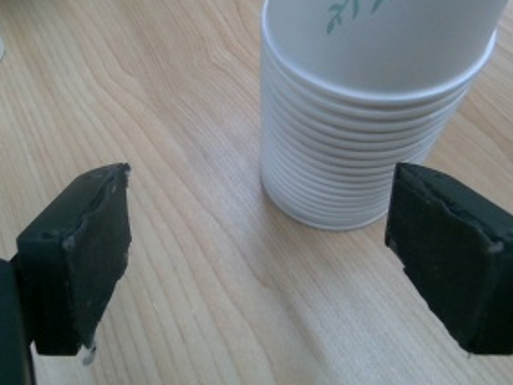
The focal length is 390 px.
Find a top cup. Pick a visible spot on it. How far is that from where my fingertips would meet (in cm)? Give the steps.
Where the fingertips would meet: pixel (257, 190), depth ≈ 11.2 cm
Top cup: pixel (383, 18), depth ≈ 9.2 cm
Ahead = object depth - fingertip depth = 9.2 - 11.2 = -2.0 cm
Right of the fingertips ≈ 2.8 cm
Down from the fingertips ≈ -4.1 cm
Straight-line distance = sqrt(ahead^2 + right^2 + down^2) = sqrt((-2.0)^2 + 2.8^2 + (-4.1)^2) = 5.4 cm
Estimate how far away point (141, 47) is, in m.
0.267
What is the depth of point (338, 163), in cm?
14.0
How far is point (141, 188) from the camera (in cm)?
21.0
